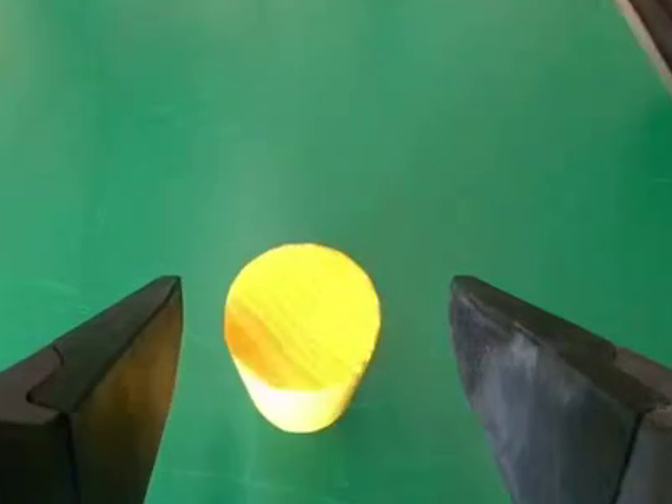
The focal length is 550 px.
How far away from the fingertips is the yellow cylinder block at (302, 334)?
0.015 m.
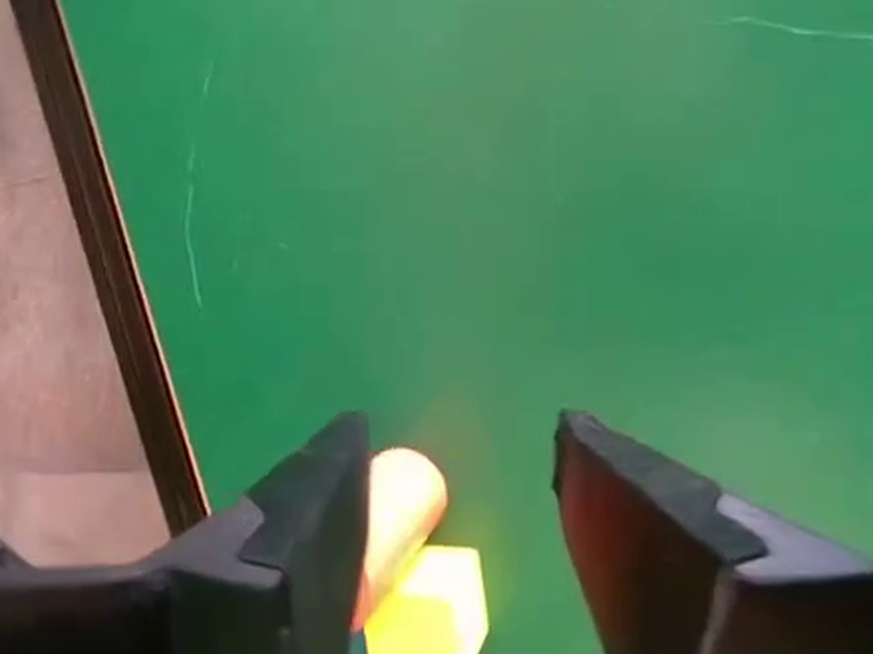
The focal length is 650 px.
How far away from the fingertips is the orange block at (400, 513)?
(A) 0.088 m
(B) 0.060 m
(A) 0.088 m
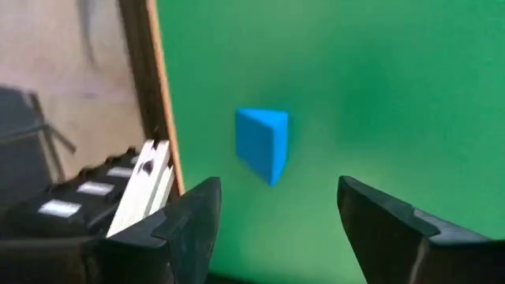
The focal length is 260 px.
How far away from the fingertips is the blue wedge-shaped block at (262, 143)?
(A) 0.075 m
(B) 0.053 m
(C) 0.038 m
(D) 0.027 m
(D) 0.027 m
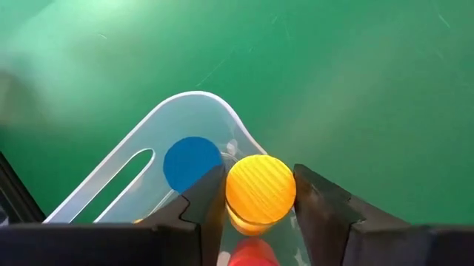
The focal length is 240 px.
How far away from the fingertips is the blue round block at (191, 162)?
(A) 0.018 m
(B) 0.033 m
(B) 0.033 m
